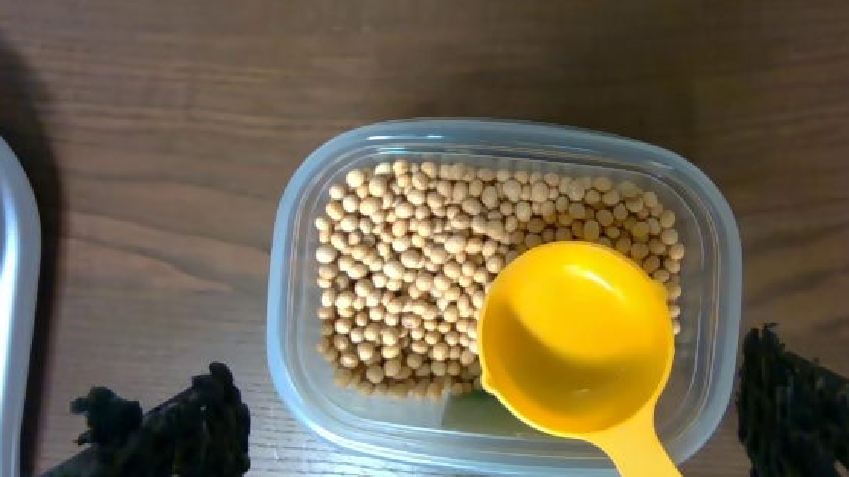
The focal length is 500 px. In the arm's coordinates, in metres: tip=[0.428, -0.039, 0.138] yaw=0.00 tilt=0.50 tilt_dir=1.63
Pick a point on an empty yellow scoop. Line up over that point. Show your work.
Empty yellow scoop: at (579, 334)
Where the gripper would land: (483, 341)
Offset right in the image ≈ 0.034 m
Offset up in the image ≈ 0.002 m
Image right, in the arm's axes = (cos(yaw), sin(yaw)) = (cos(0.00), sin(0.00)) = (1.000, 0.000)
Image up, in the arm's axes = (-sin(yaw), cos(yaw)) = (0.000, 1.000)
Move = offset right * image right + offset up * image up = 0.034 * (1.000, 0.000) + 0.002 * (0.000, 1.000) = (0.034, 0.002) m
New position = tip + move = (0.428, -0.039) + (0.034, 0.002) = (0.462, -0.037) m
Distance to move = sqrt(0.034^2 + 0.002^2) = 0.034 m
Already lined up (within 0.02 m)? 0.034 >= 0.02, so no
